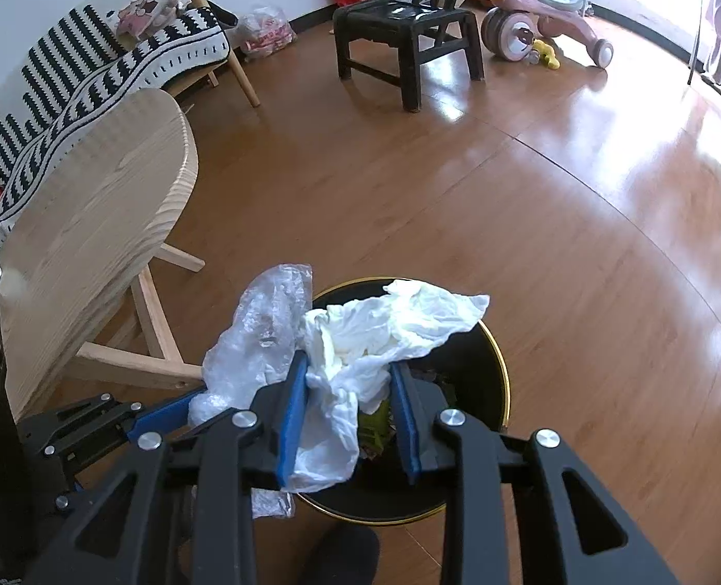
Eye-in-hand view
nearest to cam (the white tissue @ (x=389, y=341)|the low black wooden chair @ (x=407, y=30)): The white tissue.
pixel (x=600, y=298) depth (from camera): 49.8 centimeters.
pixel (x=383, y=150) camera distance: 78.0 centimeters.
distance from camera to pixel (x=446, y=251): 61.5 centimeters.
larger camera distance pixel (x=417, y=264) or pixel (x=274, y=291): Pixel (x=417, y=264).
pixel (x=458, y=191) depth value: 67.2 centimeters.
